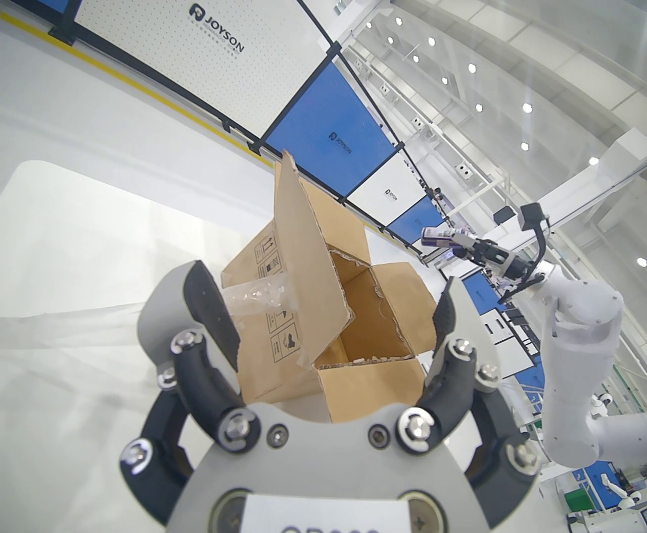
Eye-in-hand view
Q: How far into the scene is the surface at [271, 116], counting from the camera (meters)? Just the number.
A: 2.139
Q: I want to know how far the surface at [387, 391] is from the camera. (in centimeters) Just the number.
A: 33.4
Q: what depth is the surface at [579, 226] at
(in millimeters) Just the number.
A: 4596
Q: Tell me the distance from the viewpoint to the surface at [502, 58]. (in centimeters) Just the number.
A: 419.1
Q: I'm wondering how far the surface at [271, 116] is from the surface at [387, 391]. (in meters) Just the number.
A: 2.441
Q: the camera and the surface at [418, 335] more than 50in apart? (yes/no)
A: no
